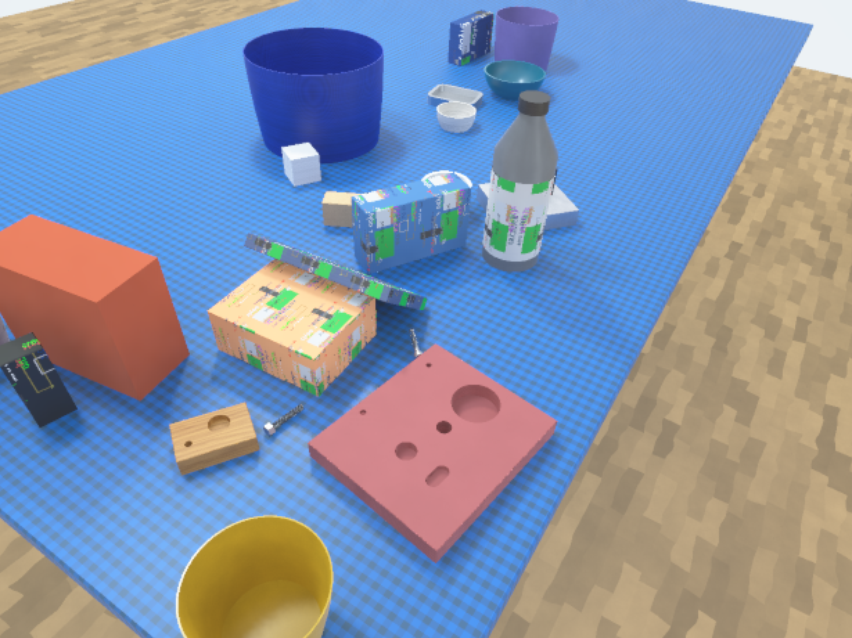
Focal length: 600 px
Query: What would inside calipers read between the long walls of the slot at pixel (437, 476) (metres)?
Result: 0.012 m
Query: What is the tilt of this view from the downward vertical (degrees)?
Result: 48 deg
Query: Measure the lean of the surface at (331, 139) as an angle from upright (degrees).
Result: 6 deg
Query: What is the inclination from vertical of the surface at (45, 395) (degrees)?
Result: 0 deg
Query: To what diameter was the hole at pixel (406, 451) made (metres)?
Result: 0.018 m
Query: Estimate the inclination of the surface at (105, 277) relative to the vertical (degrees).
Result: 90 deg
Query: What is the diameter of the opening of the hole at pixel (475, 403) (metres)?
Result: 0.043 m
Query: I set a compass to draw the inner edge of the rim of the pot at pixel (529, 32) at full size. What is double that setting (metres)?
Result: 0.112 m
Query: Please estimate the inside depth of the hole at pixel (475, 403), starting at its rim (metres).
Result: 0.015 m
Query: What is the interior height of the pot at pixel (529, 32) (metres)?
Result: 0.086 m
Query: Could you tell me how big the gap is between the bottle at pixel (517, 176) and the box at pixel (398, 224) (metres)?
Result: 0.020 m
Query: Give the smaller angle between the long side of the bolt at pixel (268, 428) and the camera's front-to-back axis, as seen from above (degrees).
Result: 41 deg
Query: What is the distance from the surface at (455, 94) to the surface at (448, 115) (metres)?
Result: 0.090 m
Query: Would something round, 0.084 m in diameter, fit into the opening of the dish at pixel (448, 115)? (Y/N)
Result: N
